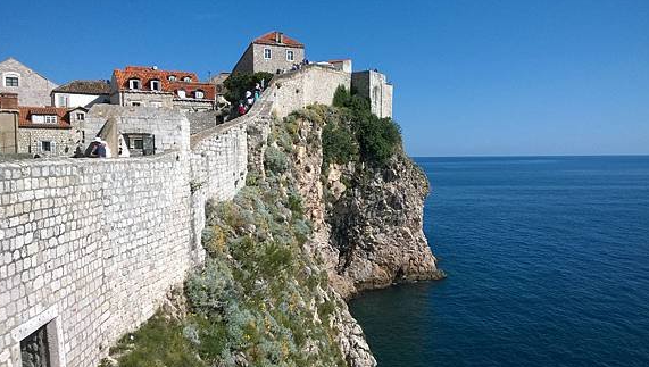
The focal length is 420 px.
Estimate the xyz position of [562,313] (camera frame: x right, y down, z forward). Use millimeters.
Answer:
(18740, 10215, 33519)

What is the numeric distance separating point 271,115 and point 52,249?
21.4 metres

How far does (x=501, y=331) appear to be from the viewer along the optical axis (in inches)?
1222

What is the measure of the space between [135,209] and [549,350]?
94.5 ft

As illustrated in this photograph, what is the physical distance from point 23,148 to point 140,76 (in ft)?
31.0

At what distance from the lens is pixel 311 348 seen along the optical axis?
16567 millimetres

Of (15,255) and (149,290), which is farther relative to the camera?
(149,290)

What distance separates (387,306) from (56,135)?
28.0m

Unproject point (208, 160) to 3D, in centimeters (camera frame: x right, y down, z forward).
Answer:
(-414, -81, 1513)

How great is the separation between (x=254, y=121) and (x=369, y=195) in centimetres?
2098

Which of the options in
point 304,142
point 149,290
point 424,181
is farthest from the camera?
point 424,181

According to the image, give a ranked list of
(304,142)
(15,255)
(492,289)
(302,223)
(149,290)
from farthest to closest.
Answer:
(492,289)
(304,142)
(302,223)
(149,290)
(15,255)

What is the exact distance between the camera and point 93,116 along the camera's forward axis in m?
11.7

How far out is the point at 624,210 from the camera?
7416 cm

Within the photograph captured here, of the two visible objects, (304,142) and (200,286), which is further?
(304,142)

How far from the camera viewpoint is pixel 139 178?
32.9 feet

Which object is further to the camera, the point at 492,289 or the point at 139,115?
the point at 492,289

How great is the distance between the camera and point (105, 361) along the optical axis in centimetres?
857

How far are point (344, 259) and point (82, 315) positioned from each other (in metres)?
34.8

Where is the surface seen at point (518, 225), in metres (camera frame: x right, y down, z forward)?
(29.08, 6.28, 63.48)

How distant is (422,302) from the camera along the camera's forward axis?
37.0 m

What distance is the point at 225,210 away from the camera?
16095mm

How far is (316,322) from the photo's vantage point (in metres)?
19.0
